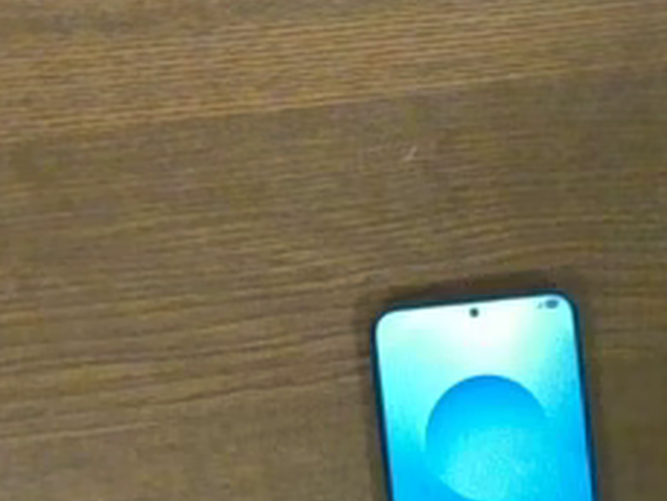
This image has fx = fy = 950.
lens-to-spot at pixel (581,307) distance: 34.7 cm
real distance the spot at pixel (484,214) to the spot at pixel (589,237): 4.1 cm
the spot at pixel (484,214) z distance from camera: 35.0 cm
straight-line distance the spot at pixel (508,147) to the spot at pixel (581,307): 6.6 cm
